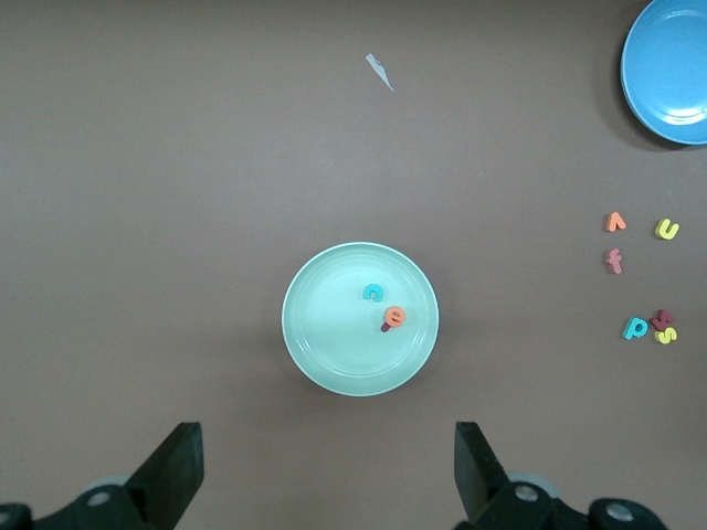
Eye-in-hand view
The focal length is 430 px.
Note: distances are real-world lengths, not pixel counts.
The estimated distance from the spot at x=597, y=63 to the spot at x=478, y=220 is 0.252 metres.
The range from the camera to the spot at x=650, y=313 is 0.577 metres.
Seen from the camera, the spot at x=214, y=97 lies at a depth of 0.536 metres.
